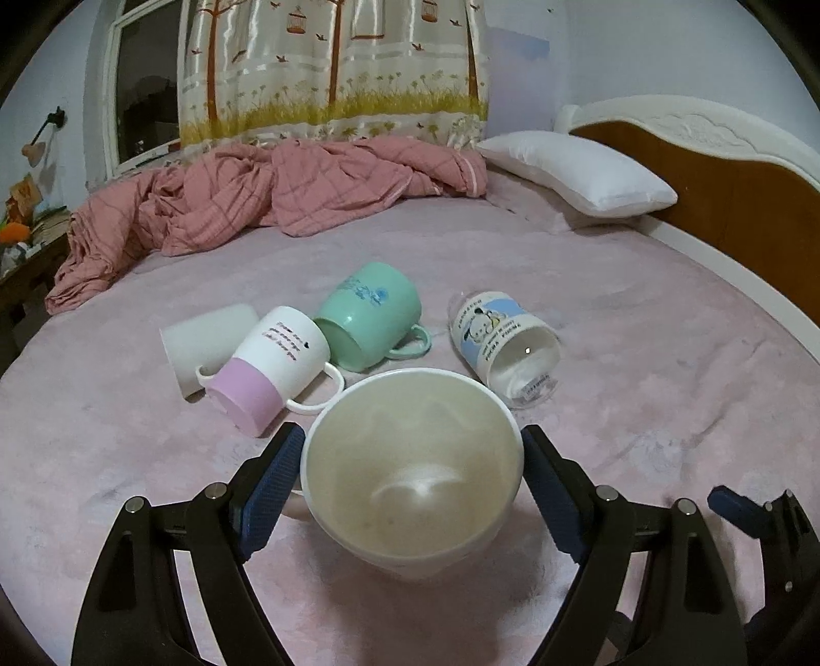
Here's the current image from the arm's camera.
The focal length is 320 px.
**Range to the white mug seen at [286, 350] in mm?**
Looks like 256 mm.

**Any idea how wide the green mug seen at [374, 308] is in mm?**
Approximately 105 mm.

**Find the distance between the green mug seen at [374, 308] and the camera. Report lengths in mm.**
Approximately 295 mm.

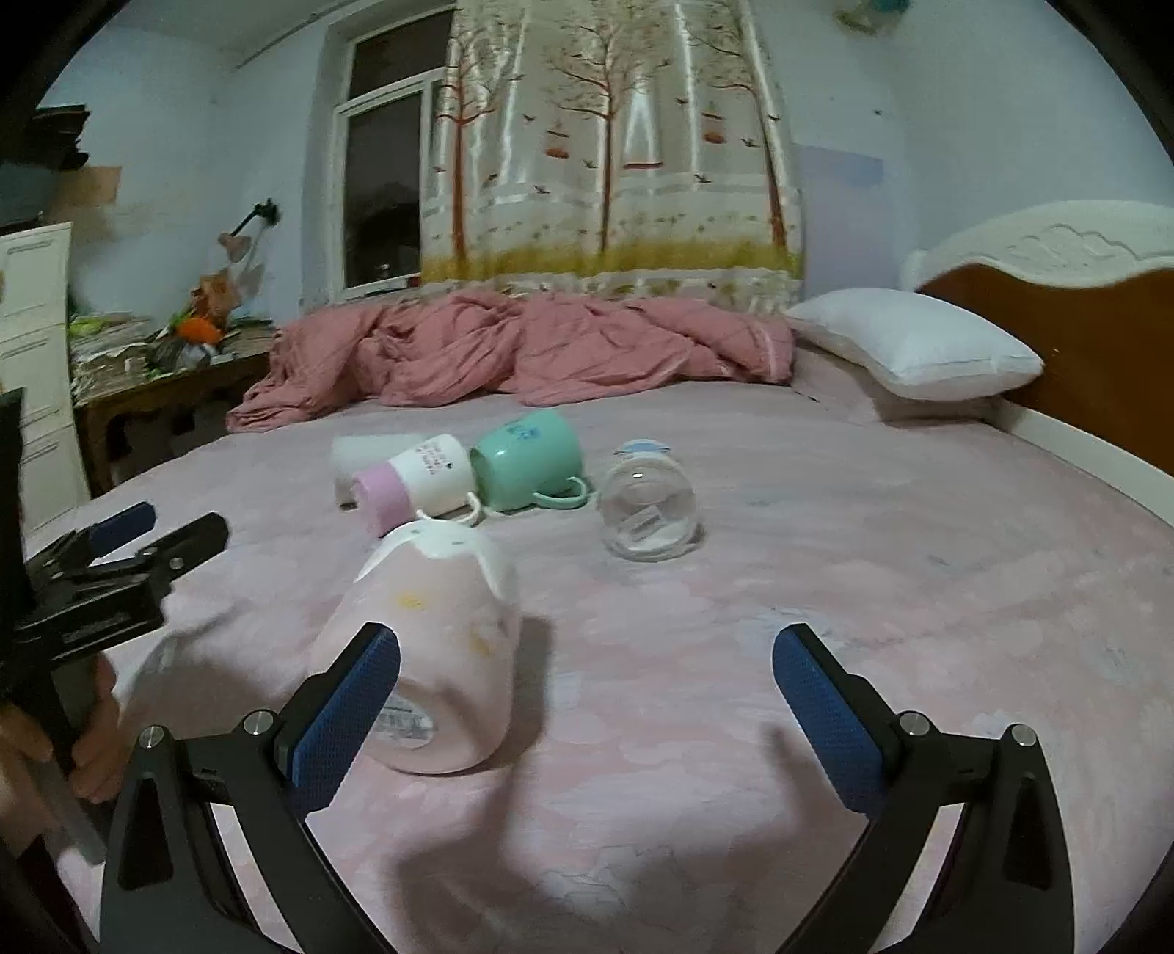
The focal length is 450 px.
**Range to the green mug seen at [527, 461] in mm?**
Looks like 432 mm.

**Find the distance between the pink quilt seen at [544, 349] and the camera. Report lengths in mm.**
Approximately 1089 mm.

